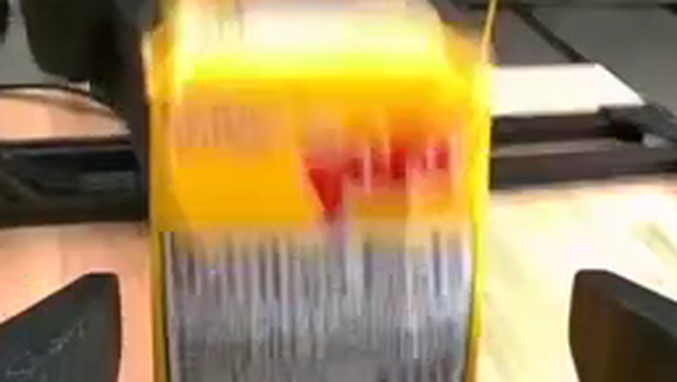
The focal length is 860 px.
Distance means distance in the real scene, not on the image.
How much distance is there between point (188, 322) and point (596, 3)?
365.4 centimetres

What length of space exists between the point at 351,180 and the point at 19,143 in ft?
1.74

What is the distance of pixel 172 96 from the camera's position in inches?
3.52

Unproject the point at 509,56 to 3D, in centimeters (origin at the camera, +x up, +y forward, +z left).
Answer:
(45.9, 295.5, -57.6)

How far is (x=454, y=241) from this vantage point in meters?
0.10

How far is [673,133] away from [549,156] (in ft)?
0.41

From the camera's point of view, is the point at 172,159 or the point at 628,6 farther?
the point at 628,6

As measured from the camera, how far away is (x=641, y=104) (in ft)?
2.46

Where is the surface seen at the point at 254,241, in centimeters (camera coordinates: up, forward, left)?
(-0.6, 9.6, 1.0)

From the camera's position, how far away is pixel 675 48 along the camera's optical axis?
3.20m

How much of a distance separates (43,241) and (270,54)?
462 millimetres

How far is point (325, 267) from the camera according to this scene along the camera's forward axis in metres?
0.10

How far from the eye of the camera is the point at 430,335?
0.338ft

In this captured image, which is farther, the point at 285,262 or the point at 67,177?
the point at 67,177

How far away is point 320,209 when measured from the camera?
96 millimetres

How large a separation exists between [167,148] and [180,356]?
2.5 cm

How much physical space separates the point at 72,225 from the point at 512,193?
313mm

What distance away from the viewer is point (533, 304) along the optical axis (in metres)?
0.54

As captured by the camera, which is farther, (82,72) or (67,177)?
(67,177)

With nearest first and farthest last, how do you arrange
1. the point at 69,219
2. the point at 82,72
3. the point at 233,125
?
the point at 233,125 < the point at 82,72 < the point at 69,219

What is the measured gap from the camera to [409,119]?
0.09m

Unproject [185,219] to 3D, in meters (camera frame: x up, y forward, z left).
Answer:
(-0.003, 0.094, 0.017)

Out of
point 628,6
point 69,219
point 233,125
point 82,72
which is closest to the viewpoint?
point 233,125
